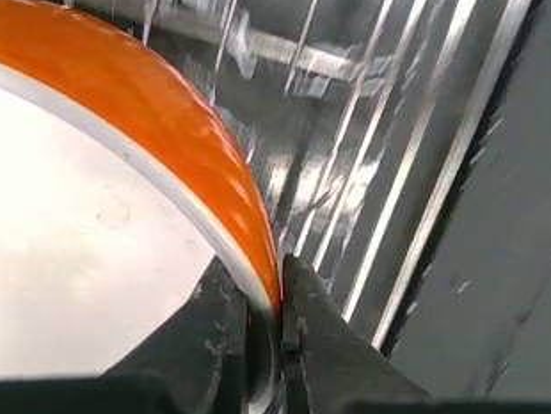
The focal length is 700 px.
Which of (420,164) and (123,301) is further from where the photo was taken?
(420,164)

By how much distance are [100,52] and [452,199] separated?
9.68 inches

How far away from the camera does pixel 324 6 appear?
0.970ft

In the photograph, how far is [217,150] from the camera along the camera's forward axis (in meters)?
0.13

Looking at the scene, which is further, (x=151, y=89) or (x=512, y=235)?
(x=512, y=235)

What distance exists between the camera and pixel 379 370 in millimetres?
87

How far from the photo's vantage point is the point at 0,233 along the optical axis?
169mm

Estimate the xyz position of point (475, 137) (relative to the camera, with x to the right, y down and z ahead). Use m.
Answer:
(0.094, -0.033, 0.323)

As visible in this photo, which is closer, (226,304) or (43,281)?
(226,304)

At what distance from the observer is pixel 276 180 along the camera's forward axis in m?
0.33

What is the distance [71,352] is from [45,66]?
9.4 cm

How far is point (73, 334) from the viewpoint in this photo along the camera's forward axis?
0.580 feet

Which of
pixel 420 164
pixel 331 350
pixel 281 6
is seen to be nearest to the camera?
pixel 331 350

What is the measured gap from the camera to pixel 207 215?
0.358 feet

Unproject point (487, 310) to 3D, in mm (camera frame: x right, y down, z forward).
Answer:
(110, 53, 359)

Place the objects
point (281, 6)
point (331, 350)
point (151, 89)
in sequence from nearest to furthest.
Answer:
point (331, 350) → point (151, 89) → point (281, 6)

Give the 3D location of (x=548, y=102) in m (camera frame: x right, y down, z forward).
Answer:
(0.126, -0.049, 0.317)

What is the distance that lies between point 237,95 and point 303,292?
204 millimetres

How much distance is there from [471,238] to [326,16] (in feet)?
0.43

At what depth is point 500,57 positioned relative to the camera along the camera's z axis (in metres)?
0.31

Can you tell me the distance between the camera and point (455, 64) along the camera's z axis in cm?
30.9

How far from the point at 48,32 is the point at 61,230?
0.07 metres

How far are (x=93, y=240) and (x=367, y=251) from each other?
19.5 cm
